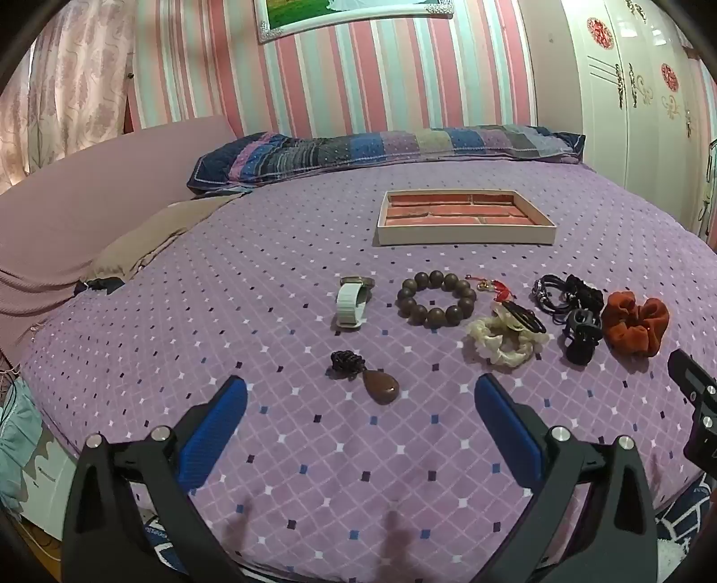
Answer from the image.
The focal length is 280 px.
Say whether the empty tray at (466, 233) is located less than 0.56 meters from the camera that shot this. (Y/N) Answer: Y
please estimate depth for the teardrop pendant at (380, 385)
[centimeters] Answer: 23.7
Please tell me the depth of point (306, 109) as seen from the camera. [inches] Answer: 63.4
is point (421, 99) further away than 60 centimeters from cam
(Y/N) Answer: Y
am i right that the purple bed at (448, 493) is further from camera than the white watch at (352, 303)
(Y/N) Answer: N
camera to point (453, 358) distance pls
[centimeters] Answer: 24.9
